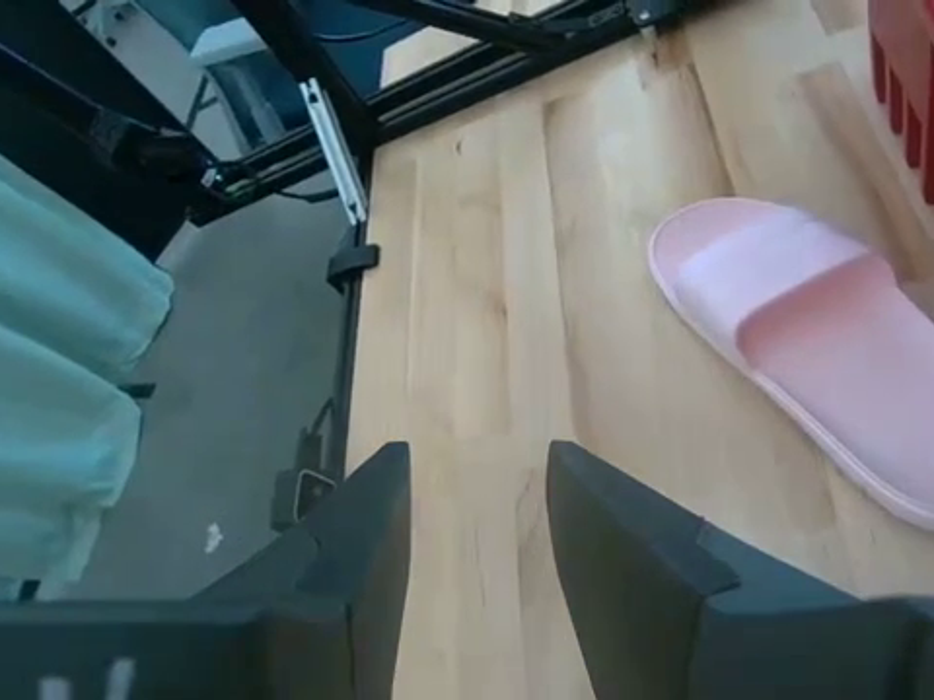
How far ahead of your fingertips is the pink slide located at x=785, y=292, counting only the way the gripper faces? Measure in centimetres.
roughly 24.3 centimetres
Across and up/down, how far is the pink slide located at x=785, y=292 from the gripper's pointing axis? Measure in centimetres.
right by 18.7 centimetres and down by 3.5 centimetres
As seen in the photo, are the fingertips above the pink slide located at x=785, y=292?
no
